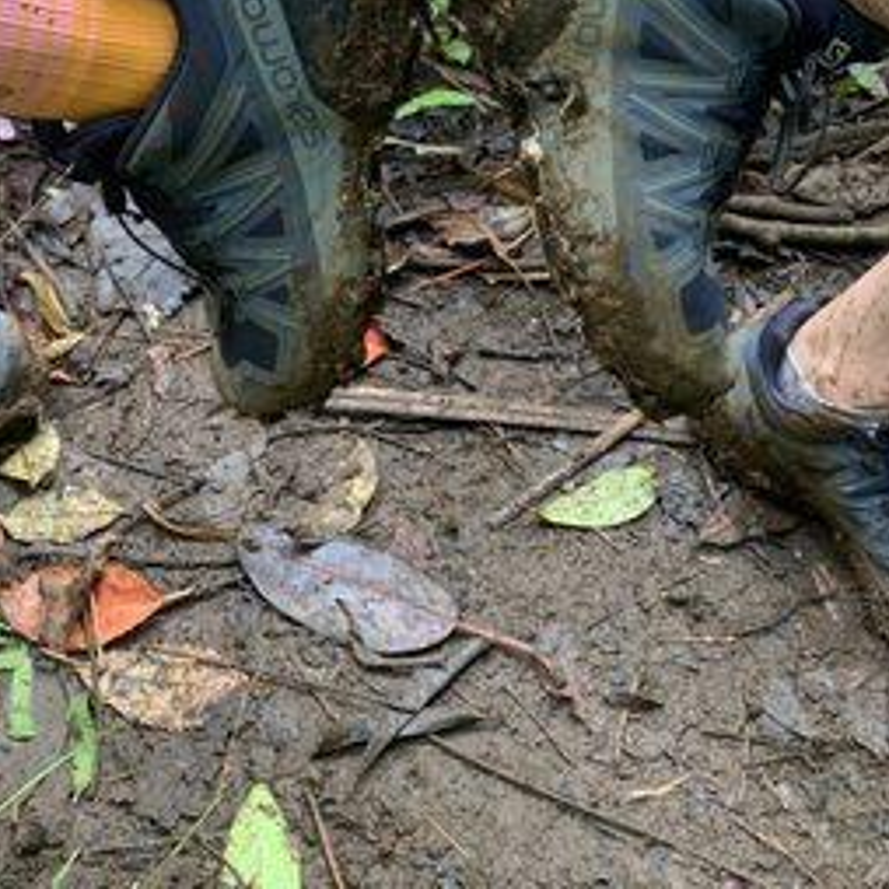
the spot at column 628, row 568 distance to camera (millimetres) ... 1055
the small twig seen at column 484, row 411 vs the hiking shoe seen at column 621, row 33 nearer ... hiking shoe
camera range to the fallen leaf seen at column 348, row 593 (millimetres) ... 1044
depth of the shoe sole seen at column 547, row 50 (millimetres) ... 892
